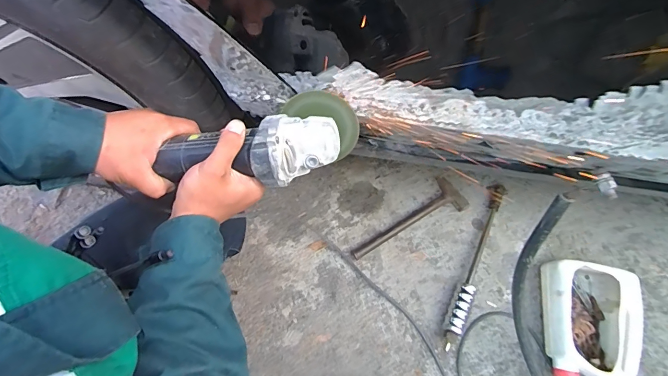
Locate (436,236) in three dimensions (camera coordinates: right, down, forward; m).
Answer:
(0.237, 0.112, 0.863)

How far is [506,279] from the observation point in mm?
820

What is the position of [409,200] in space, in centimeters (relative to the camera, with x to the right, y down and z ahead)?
(18.0, 3.0, 89.3)

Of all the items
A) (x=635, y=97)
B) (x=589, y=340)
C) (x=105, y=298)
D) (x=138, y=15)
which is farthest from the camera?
(x=589, y=340)

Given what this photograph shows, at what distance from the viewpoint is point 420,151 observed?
1.914ft

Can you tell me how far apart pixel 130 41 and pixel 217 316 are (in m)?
0.33

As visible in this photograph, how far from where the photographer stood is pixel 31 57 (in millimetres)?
473

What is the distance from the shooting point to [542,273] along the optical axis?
0.80 m

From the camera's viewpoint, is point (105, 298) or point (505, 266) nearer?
point (105, 298)

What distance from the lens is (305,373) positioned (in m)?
0.75

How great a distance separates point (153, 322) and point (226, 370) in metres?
0.08

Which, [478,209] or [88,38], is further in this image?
[478,209]

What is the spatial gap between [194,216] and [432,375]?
607 millimetres

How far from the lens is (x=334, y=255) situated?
842 millimetres

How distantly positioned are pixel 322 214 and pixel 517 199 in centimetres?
46.8

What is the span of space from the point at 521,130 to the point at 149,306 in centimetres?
45.0

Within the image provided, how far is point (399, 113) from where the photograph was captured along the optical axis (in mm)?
451

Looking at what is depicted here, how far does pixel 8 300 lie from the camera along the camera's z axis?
0.23 meters

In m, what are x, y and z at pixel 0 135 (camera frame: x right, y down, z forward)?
(-0.305, -0.048, 0.342)

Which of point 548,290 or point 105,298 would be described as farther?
point 548,290

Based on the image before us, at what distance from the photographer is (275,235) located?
86.5 cm

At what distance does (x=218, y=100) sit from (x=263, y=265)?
42.0 centimetres

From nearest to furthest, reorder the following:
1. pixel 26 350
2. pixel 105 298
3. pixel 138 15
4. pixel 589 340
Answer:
pixel 26 350, pixel 105 298, pixel 138 15, pixel 589 340
